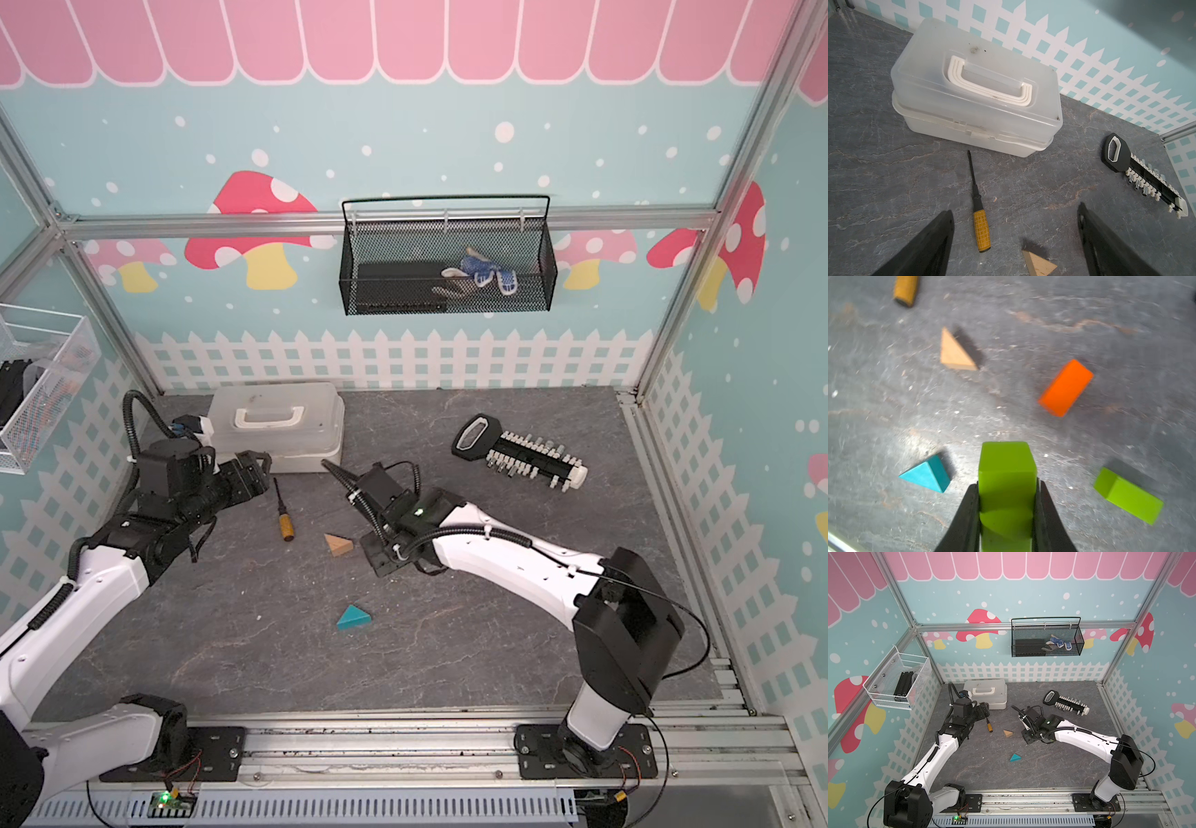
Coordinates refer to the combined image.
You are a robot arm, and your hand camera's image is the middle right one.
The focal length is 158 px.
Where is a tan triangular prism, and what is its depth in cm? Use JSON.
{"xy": [955, 353], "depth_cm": 19.0}
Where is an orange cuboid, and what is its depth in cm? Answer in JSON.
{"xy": [1066, 387], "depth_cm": 19.2}
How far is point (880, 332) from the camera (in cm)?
22.2
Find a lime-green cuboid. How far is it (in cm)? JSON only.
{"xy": [1006, 464], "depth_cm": 7.9}
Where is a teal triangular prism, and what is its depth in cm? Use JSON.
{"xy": [926, 476], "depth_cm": 18.9}
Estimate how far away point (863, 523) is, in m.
0.221
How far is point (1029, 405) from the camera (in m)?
0.218
